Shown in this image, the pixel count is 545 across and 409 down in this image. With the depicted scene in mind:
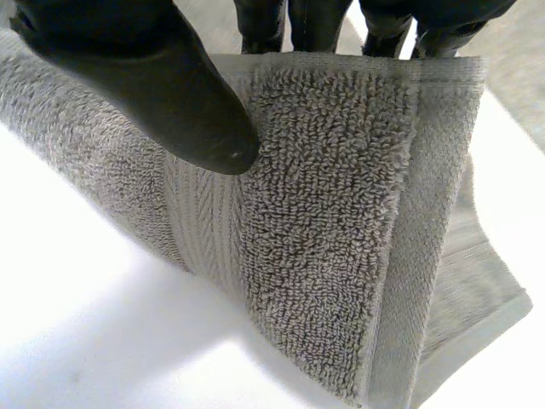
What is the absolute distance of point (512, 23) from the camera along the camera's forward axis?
0.573 m

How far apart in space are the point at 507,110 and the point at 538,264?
32.0 centimetres

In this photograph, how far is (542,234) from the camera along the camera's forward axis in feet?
1.483

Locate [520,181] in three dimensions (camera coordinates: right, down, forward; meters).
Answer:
(0.375, -0.031, 0.496)

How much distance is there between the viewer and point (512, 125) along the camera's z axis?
58.1cm

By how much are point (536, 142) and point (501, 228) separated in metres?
0.270

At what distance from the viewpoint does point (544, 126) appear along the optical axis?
570 mm

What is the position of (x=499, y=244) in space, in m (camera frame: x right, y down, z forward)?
(0.282, 0.053, 0.408)

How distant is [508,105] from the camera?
23.61 inches

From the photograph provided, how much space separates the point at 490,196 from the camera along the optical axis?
44.6 cm

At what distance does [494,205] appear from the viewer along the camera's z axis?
1.439 feet

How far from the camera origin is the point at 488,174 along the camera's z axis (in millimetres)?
469

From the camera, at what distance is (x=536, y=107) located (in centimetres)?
57.2

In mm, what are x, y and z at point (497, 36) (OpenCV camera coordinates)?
(406, -294, 591)

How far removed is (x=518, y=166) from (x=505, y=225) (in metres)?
0.146
